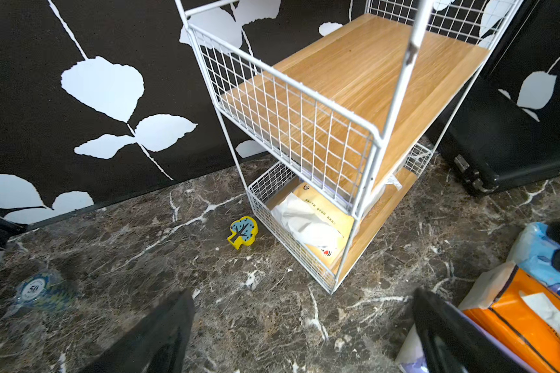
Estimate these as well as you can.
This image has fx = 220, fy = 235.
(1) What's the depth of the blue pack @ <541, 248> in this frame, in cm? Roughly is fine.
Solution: 35 centimeters
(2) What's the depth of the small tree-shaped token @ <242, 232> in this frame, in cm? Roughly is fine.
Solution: 40 centimeters
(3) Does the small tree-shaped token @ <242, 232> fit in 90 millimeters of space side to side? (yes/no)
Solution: yes
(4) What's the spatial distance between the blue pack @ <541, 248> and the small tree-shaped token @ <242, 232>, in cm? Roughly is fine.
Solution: 49 centimeters
